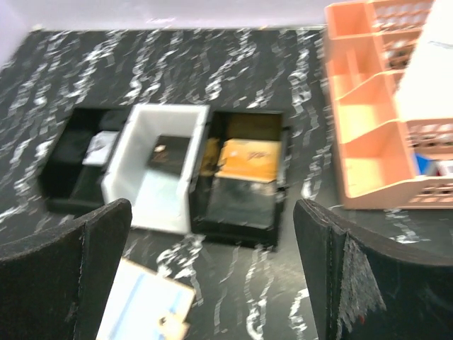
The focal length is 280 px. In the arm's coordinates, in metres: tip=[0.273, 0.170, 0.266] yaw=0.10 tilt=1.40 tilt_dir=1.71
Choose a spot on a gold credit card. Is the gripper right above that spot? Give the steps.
Gold credit card: at (248, 159)
Going straight down, the gripper lands at: (256, 277)
Error right in the picture ≈ -0.001 m
Error up in the picture ≈ 0.174 m
Picture right, in the arm's axes = (cos(yaw), sin(yaw)) = (cos(0.10), sin(0.10)) = (0.995, 0.100)
Picture up, in the arm's axes = (-sin(yaw), cos(yaw)) = (-0.100, 0.995)
Move = error right × picture right + error up × picture up = -0.001 × (0.995, 0.100) + 0.174 × (-0.100, 0.995) = (-0.018, 0.173) m
Target = tip + move = (0.273, 0.170) + (-0.018, 0.173) = (0.255, 0.343) m
Length of the move = √((-0.018)² + 0.173²) = 0.174 m
Lined up (within 0.02 m)? 0.174 ≥ 0.02, so no
